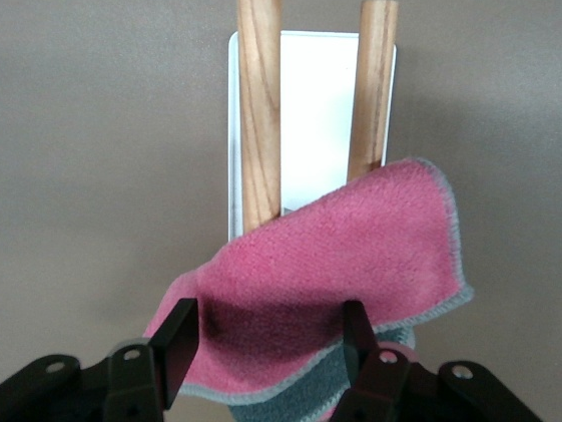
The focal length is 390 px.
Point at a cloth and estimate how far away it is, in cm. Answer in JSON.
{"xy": [352, 241], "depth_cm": 14.8}
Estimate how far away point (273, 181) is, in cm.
14.2
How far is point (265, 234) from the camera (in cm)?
14.5
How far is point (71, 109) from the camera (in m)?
0.268
